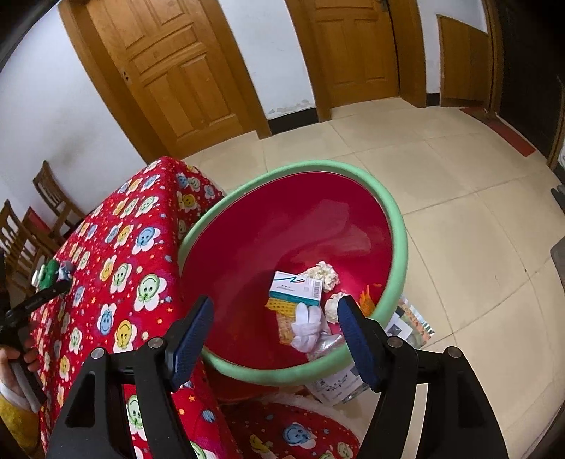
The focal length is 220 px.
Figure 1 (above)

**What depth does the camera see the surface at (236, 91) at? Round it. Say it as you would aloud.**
fifty inches

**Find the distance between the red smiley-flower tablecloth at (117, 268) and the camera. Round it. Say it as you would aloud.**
eight inches

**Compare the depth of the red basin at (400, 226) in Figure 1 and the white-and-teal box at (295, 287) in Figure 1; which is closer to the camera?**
the red basin

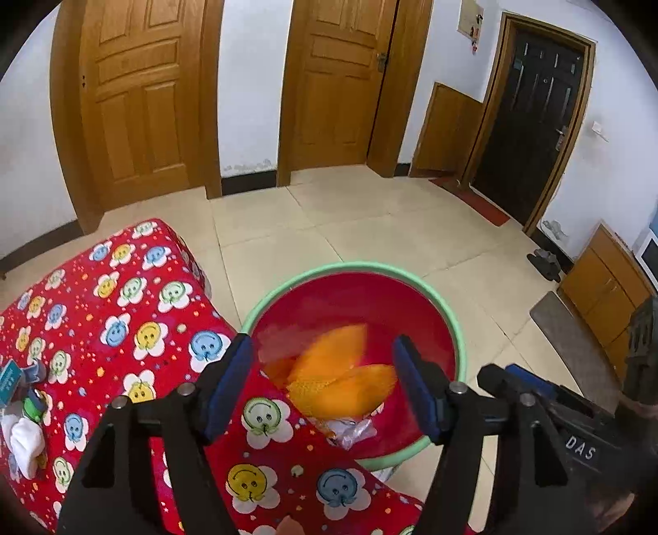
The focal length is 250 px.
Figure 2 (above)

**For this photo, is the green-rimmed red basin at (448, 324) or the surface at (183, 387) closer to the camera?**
the surface at (183, 387)

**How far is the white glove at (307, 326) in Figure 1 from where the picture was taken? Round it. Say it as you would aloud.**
thirteen inches

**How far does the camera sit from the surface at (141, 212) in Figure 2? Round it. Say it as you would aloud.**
forty-eight inches

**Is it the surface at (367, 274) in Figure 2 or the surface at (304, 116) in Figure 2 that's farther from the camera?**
the surface at (304, 116) in Figure 2

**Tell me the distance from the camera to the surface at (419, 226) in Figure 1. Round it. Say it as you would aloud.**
twenty-eight inches

